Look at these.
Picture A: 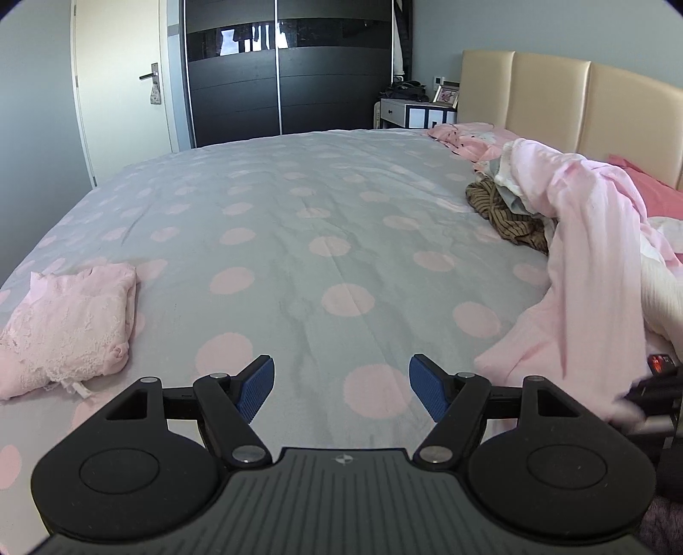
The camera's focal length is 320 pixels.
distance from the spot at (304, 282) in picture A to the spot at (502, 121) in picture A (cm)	145
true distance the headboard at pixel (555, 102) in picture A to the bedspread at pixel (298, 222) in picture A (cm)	121
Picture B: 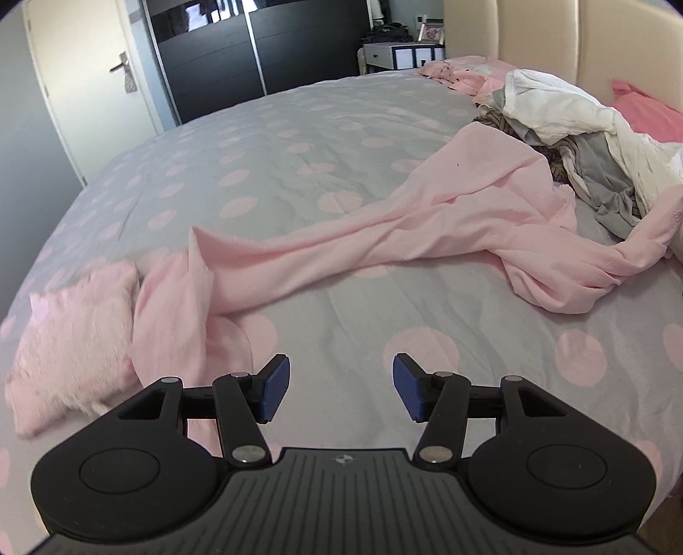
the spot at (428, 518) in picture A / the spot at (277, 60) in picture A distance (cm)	262
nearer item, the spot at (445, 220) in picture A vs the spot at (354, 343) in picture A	spot at (354, 343) in picture A
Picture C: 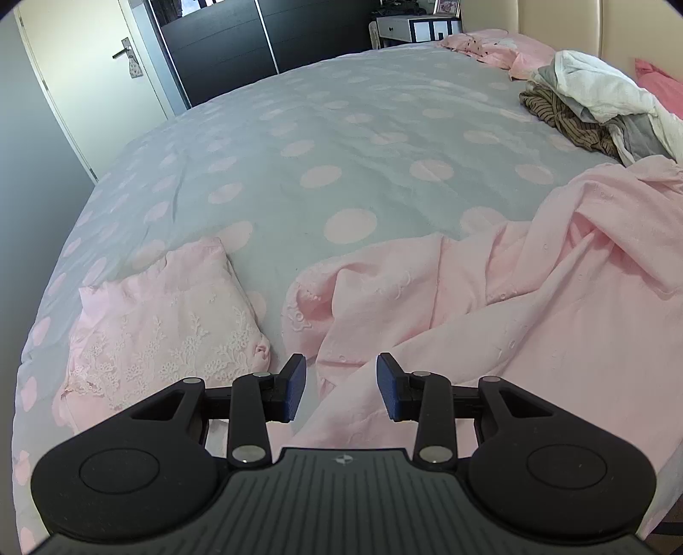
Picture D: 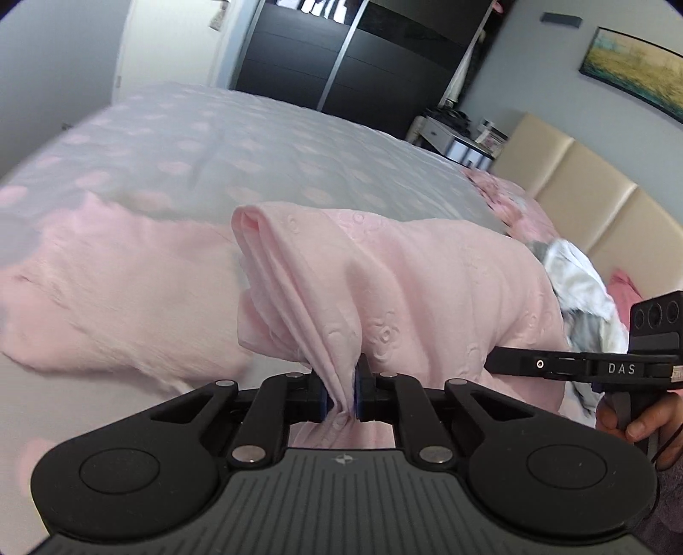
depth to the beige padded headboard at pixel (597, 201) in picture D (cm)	109
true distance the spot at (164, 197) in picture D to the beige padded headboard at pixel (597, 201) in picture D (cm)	163
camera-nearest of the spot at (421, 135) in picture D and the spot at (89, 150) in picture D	spot at (89, 150) in picture D
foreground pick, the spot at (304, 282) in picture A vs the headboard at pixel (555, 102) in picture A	spot at (304, 282) in picture A
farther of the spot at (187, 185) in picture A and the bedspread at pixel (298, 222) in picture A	spot at (187, 185) in picture A
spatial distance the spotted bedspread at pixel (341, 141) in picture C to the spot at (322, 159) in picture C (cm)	8
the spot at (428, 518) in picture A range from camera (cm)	4
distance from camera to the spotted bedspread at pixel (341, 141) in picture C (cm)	60
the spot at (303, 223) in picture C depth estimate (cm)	45
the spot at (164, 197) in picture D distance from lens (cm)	50
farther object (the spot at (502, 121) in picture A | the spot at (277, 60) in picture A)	spot at (277, 60) in picture A
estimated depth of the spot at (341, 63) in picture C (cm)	113
